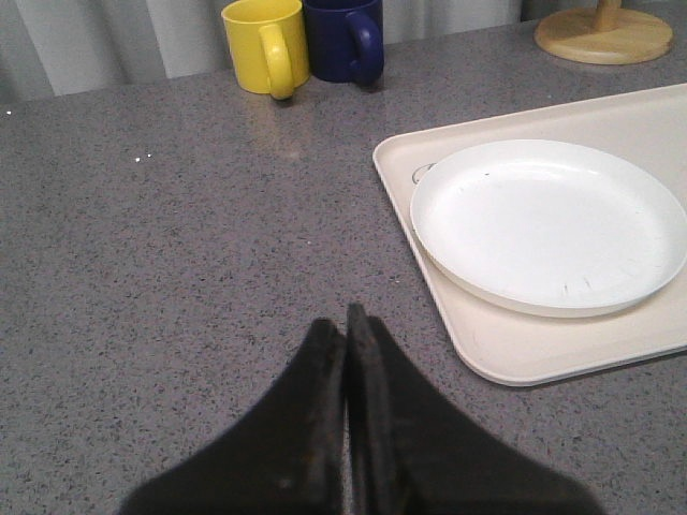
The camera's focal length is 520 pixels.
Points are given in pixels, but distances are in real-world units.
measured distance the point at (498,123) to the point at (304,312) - 27.2 cm
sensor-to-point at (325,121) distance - 54.1 cm
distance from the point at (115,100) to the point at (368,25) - 30.7 cm
